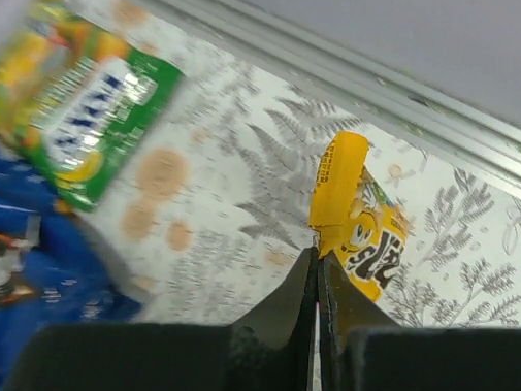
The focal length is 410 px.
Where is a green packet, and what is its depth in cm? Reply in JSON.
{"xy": [74, 96], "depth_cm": 32.5}
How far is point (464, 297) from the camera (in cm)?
27.1
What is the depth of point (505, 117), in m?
0.29
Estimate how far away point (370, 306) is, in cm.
9.1
